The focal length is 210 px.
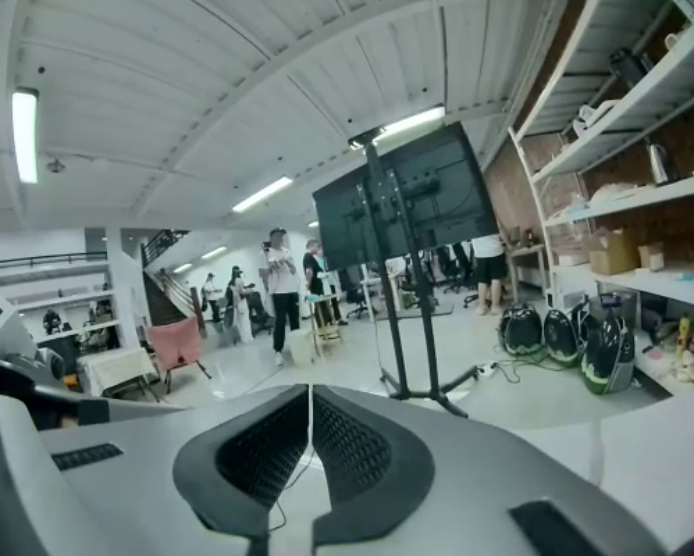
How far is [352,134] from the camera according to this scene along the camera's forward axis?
2.796m

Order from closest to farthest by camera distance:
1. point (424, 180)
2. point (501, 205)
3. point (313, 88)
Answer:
point (424, 180), point (313, 88), point (501, 205)

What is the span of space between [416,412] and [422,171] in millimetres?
1313

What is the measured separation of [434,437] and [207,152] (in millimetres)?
3144

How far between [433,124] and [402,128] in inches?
30.57

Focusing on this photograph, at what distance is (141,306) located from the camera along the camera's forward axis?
338.6 cm

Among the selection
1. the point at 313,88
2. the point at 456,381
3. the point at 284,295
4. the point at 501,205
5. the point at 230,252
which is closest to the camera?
the point at 456,381

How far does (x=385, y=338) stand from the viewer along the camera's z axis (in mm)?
2788

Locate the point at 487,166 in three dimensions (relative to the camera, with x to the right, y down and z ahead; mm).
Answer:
(3104, -2390, 3965)

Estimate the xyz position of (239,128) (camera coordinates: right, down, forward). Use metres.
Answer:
(-1.187, -1.768, 1.955)

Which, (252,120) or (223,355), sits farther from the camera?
(223,355)

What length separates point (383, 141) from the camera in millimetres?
2919

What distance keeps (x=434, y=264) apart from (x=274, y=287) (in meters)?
3.084

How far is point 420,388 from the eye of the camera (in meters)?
1.469

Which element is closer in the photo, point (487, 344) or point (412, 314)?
point (412, 314)

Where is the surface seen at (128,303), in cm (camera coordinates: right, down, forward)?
(-328.3, 39.1, 218.3)

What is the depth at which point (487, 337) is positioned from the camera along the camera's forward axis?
2058 mm

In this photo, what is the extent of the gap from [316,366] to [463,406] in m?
1.560

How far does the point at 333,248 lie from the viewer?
1615 mm

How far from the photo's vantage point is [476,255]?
291.3 cm

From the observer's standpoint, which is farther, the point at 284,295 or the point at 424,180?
the point at 284,295

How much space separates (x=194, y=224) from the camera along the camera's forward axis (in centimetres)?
349.5

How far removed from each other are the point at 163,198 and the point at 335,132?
283.7 centimetres
